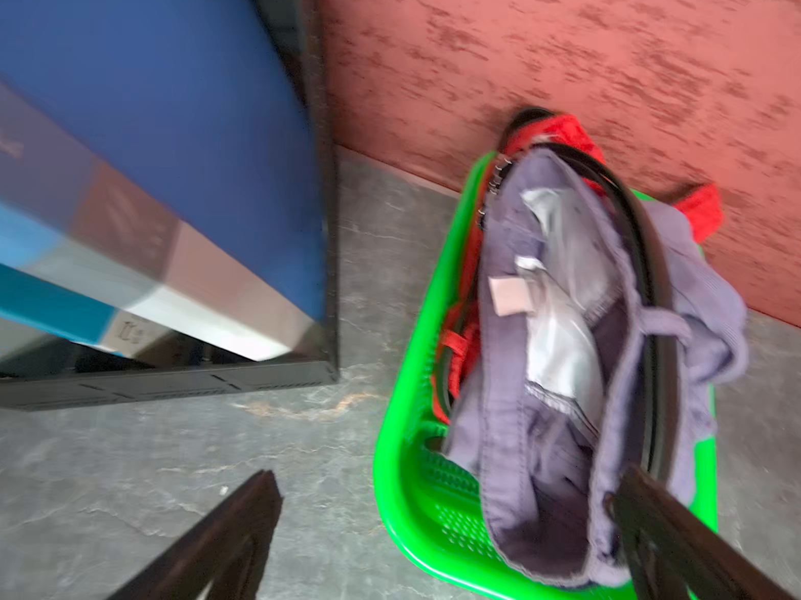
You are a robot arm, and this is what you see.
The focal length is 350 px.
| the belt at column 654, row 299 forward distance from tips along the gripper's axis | 117 mm |
